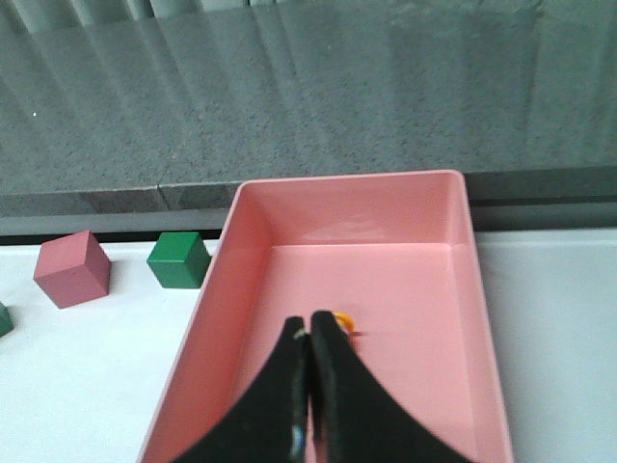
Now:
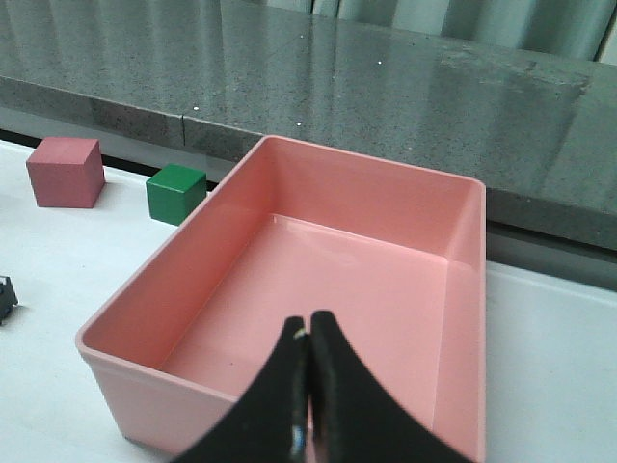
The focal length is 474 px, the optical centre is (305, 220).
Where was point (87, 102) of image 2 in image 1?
[66, 197]
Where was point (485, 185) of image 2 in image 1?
[462, 172]
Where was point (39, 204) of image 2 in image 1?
[58, 307]
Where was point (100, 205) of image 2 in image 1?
[114, 290]
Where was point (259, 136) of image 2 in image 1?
[236, 184]
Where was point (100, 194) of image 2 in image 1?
[110, 277]
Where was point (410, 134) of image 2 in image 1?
[378, 131]
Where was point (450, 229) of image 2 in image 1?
[441, 218]
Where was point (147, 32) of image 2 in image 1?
[97, 90]
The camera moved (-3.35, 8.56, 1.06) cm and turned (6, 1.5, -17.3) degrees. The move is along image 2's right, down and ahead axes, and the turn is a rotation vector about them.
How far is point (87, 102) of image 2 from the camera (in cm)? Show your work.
In image 1: (66, 197)
Lens distortion: small
With the camera's turn undone = (66, 197) rotated by (-6, -1.5, 17.3) degrees = (63, 174)
Parallax in y = 174 − 102 = 72 px
Pixels from centre = 174 − 220 = -46 px
Depth = (focal length × move down − pixels from centre × move ahead) / parallax = (474 × 8.56 − (-46) × 1.06) / 72 = (4057.44 − (-48.76)) / 72 = 4106.2 / 72 = 57.0 cm
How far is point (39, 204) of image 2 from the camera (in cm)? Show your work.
In image 1: (58, 307)
Lens distortion: small
With the camera's turn undone = (58, 307) rotated by (-6, -1.5, 17.3) degrees = (15, 278)
Parallax in y = 278 − 204 = 74 px
Pixels from centre = 278 − 220 = 58 px
Depth = (focal length × move down − pixels from centre × move ahead) / parallax = (474 × 8.56 − 58 × 1.06) / 74 = (4057.44 − 61.48) / 74 = 3995.96 / 74 = 54.0 cm
